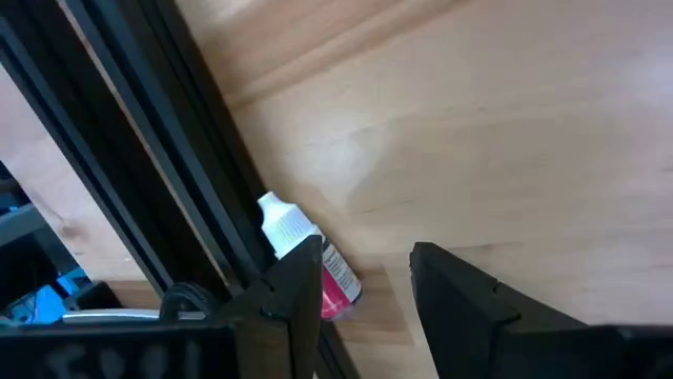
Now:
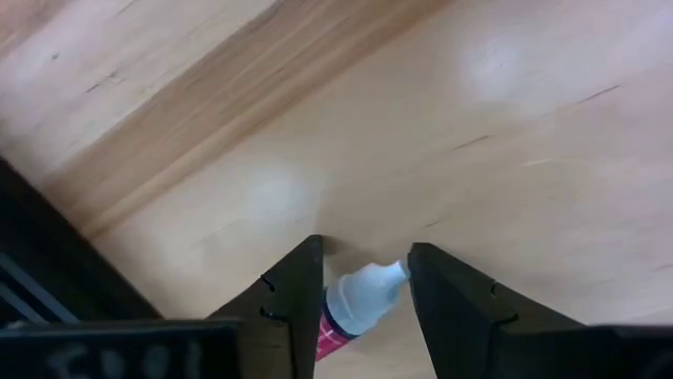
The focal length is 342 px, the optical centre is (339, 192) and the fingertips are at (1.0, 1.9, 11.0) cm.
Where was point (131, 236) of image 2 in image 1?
[275, 114]
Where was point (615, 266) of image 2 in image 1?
out of view
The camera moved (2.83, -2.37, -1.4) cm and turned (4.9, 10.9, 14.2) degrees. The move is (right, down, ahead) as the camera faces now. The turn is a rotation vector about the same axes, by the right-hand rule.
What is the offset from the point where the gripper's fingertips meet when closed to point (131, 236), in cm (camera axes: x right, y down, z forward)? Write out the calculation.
Same point in image 1: (275, 114)
Lens distortion: small
Corrected for the turn = (275, 114) rotated by (-4.9, -10.9, -14.2) degrees = (192, 167)
Shift in y = 167 − 236 = -69 px
Pixels from centre = 167 − 192 = -25 px
Depth = (focal length × move down − pixels from centre × move ahead) / shift = (342 × (-2.37) − (-25) × (-1.4)) / (-69) = (-810.54 − 35) / (-69) = -845.54 / (-69) = 12.3 cm
Right of the camera = (x − centre x) × depth / focal length = (131 − 339) × 12.3 / 342 = -7.5 cm
Down from the camera = (y − centre y) × depth / focal length = (236 − 192) × 12.3 / 342 = 1.6 cm
Offset = (right, down, depth) − fingertips = (-7.5, 1.6, 12.3) − (1.0, 1.9, 11.0) = (-8.5, -0.3, 1.3) cm
Between the fingers? no
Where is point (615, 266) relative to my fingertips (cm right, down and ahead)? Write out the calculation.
Same point in image 1: out of view, so can't triangulate
Depth by eye ≈ 9.9 cm
Right of the camera = (x − centre x) × depth / focal length = (615 − 339) × 9.9 / 342 = 8.0 cm
Down from the camera = (y − centre y) × depth / focal length = (266 − 192) × 9.9 / 342 = 2.1 cm
Offset = (right, down, depth) − fingertips = (8.0, 2.1, 9.9) − (1.0, 1.9, 11.0) = (7.0, 0.2, -1.1) cm
Between the fingers? no
